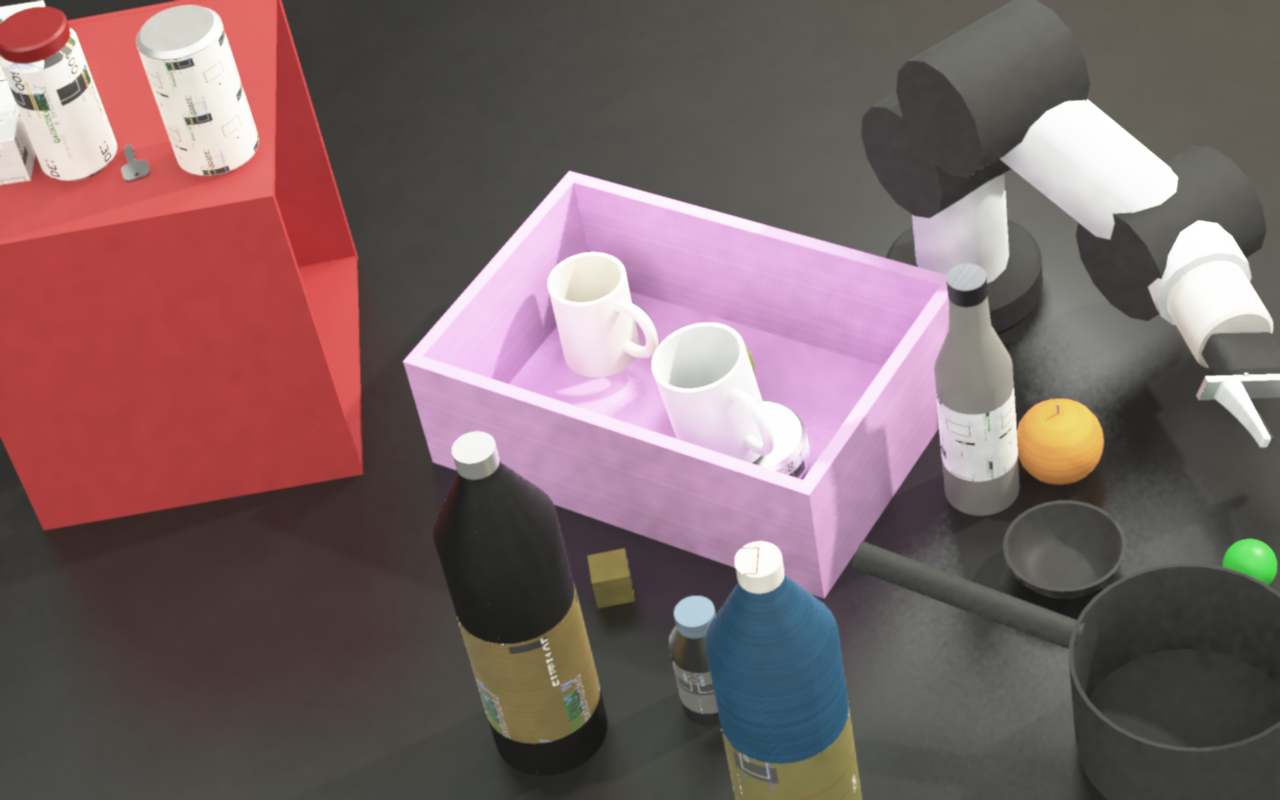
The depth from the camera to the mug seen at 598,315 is 2.13 metres.
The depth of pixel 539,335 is 2.21 metres.
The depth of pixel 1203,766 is 1.71 metres.
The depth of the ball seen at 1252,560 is 1.88 metres.
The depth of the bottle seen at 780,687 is 1.61 metres.
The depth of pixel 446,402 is 2.06 metres.
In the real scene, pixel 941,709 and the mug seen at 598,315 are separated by 0.48 metres, point to point.
